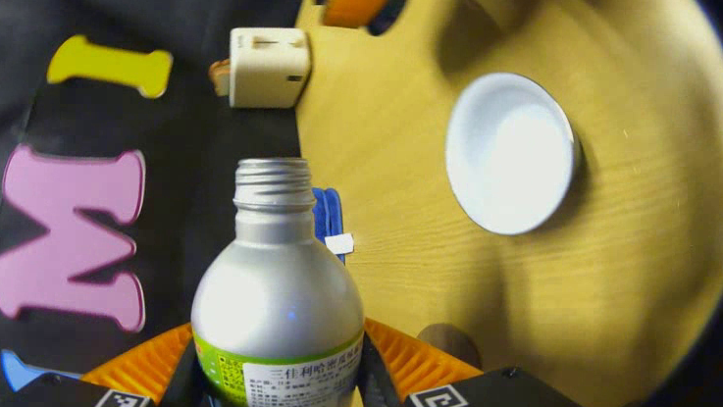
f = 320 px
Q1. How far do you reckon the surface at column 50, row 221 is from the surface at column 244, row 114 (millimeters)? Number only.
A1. 461

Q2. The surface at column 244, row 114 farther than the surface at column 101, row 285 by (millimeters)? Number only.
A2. 221

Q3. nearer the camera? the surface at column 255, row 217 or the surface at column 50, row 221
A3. surface at column 255, row 217

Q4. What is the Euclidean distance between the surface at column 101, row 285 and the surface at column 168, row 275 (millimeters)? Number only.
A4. 123

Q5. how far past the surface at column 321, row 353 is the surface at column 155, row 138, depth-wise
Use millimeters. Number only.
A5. 393

